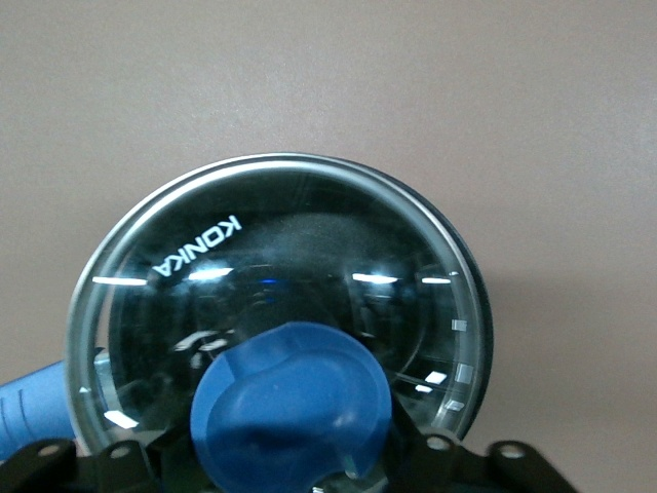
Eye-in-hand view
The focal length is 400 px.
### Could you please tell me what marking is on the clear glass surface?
The word "KONKA" is printed on it in white letters.

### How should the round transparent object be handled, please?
Gently, without knocking or dropping it.

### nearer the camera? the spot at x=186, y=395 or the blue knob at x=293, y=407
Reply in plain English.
the blue knob at x=293, y=407

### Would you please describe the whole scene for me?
A round, clear lid with a shiny rim is seen up close against a plain beige-grey surface. A rounded blue part is in front of it, with another blue piece at the left edge. Dark gripper parts with metal fasteners run along the bottom of the view.

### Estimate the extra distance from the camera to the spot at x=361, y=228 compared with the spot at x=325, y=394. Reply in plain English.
Approximately 4.5 cm.

